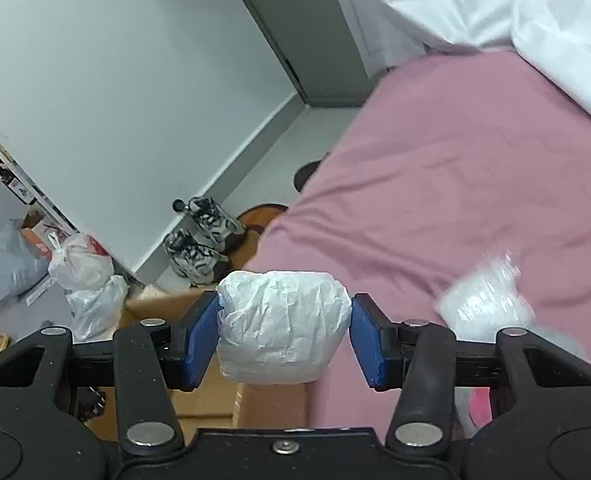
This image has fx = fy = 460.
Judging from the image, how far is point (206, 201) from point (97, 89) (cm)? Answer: 46.3
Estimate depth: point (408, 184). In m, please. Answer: 0.449
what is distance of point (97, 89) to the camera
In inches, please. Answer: 45.9
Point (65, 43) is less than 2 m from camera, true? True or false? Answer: True.
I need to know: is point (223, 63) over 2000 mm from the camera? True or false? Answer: False.
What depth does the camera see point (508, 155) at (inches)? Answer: 15.8
